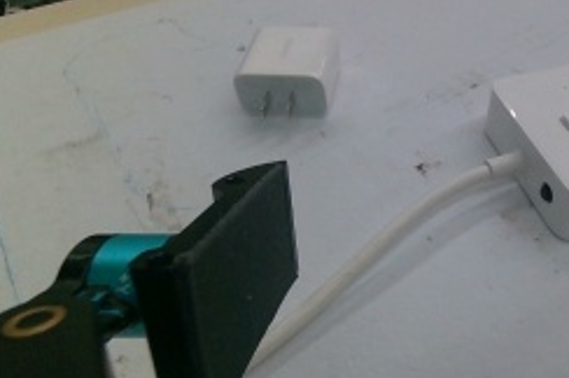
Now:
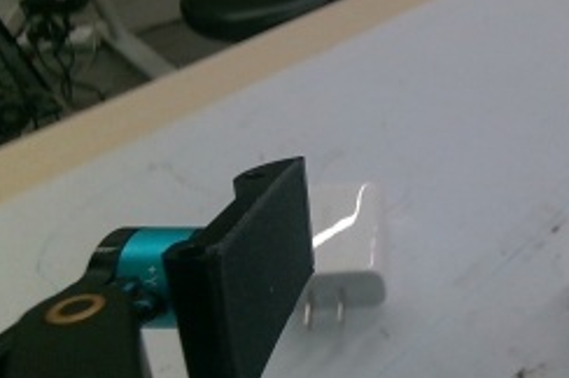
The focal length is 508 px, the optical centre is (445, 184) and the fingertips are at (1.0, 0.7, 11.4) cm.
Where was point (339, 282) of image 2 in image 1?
[289, 86]
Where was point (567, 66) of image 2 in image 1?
out of view
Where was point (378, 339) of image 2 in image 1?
[317, 137]
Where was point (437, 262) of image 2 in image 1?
[374, 97]
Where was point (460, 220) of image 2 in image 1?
[400, 73]
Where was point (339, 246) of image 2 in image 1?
[295, 61]
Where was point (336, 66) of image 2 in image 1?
out of view
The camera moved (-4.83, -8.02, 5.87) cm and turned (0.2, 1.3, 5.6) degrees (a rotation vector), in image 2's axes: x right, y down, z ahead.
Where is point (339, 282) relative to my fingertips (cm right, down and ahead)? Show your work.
In image 1: (289, 86)
Lens distortion: small
Corrected for the turn = (289, 86) rotated by (-0.2, -1.3, -5.6) degrees = (268, 103)
Shift in y = 103 - 282 = -179 px
Pixels from centre = 103 - 184 = -81 px
Depth = (focal length * move down - pixels from centre * move ahead) / shift = (508 * (-8.02) - (-81) * 5.87) / (-179) = (-4074.16 - (-475.47)) / (-179) = -3598.69 / (-179) = 20.1 cm
Right of the camera = (x - centre x) * depth / focal length = (339 - 445) * 20.1 / 508 = -4.2 cm
Down from the camera = (y - centre y) * depth / focal length = (282 - 184) * 20.1 / 508 = 3.9 cm
From the fingertips = (right, down, depth) - fingertips = (-4.2, 3.9, 20.1) - (1.0, 0.7, 11.4) = (-5.2, 3.2, 8.7) cm
If I closed now, would that point be between the fingertips? no
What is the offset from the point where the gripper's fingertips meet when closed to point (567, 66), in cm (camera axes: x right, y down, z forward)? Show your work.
In image 1: out of view, so can't triangulate
Depth: about 33.7 cm
Right of the camera = (x - centre x) * depth / focal length = (567 - 445) * 33.7 / 508 = 8.1 cm
Down from the camera = (y - centre y) * depth / focal length = (66 - 184) * 33.7 / 508 = -7.8 cm
From the fingertips = (right, down, depth) - fingertips = (8.1, -7.8, 33.7) - (1.0, 0.7, 11.4) = (7.1, -8.5, 22.3) cm
If I closed now, would that point be between the fingertips? no
